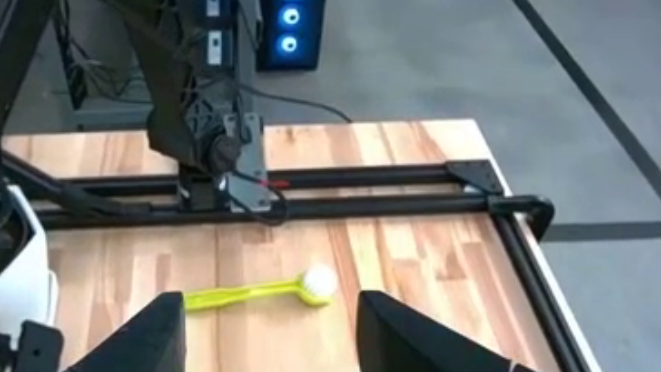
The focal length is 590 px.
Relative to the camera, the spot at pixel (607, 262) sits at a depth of 1935 mm.
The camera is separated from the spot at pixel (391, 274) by 710 mm.
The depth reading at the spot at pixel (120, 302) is 634 mm.
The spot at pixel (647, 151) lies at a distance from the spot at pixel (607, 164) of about 188 mm.
